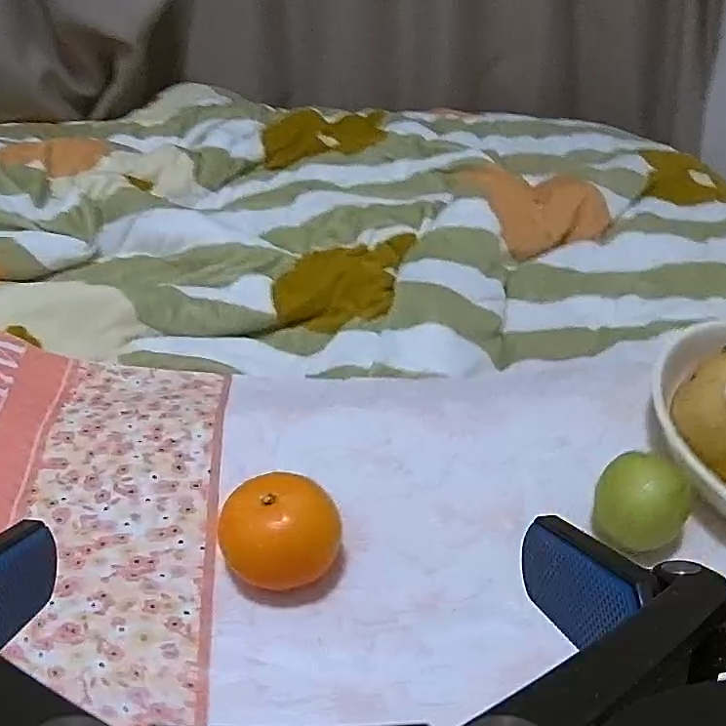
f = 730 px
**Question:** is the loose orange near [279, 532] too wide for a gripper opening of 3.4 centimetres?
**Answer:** Yes

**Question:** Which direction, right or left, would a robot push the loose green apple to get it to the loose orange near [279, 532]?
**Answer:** Left

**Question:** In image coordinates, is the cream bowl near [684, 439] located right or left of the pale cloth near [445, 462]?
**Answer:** Right

